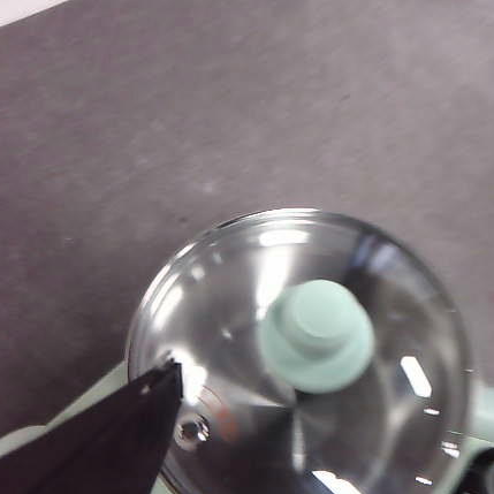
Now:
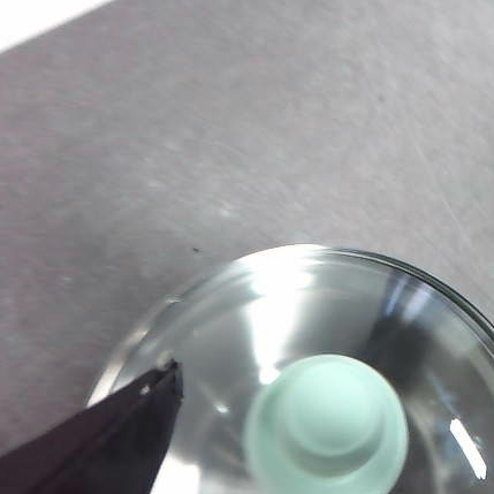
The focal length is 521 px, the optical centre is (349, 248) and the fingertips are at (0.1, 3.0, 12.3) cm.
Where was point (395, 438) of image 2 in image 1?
[365, 338]
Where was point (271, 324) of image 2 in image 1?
[266, 271]
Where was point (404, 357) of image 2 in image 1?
[368, 300]
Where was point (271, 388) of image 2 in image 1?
[278, 301]
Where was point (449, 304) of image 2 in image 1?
[409, 263]
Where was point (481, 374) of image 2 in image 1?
[431, 321]
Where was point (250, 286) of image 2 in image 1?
[248, 238]
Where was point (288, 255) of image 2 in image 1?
[282, 214]
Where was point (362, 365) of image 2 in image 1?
[344, 288]
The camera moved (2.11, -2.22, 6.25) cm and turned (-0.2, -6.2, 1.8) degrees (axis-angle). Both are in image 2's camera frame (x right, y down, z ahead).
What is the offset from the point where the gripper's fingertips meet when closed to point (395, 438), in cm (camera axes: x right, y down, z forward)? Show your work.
Same point in image 1: (365, 338)
Lens distortion: small
Corrected for the turn = (365, 338) rotated by (0.2, 6.2, -1.8) degrees = (425, 336)
Disparity in y = 336 - 438 = -102 px
Pixels from centre = 336 - 248 = 88 px
Depth = (focal length · move down - pixels from centre · move ahead) / disparity = (521 · (-2.22) - 88 · 6.25) / (-102) = (-1156.62 - 550) / (-102) = -1706.62 / (-102) = 16.7 cm
Right of the camera = (x - centre x) · depth / focal length = (395 - 349) · 16.7 / 521 = 1.5 cm
Down from the camera = (y - centre y) · depth / focal length = (438 - 248) · 16.7 / 521 = 6.1 cm
Offset = (right, down, depth) - fingertips = (1.5, 6.1, 16.7) - (0.1, 3.0, 12.3) = (1.4, 3.1, 4.4) cm
Between the fingers? no
